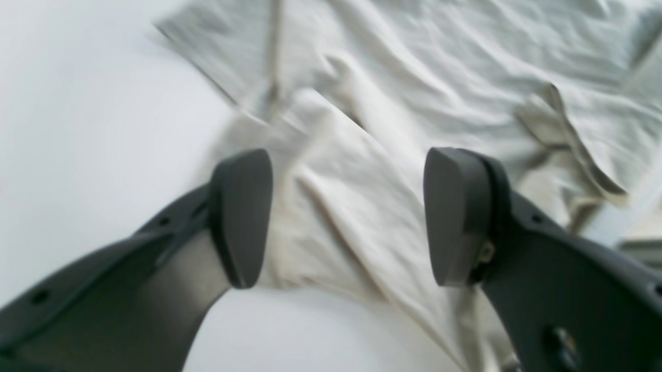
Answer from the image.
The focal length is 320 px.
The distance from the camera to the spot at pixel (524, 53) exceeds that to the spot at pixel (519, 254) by 8.5 inches.
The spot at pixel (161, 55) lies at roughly 11.8 inches from the camera.
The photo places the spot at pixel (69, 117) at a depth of 11.5 inches.
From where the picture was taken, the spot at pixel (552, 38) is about 11.5 inches away.
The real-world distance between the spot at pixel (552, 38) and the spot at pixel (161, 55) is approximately 14.2 inches.
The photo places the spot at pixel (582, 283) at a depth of 2.2 inches.
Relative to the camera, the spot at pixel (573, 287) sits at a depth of 2.3 inches.
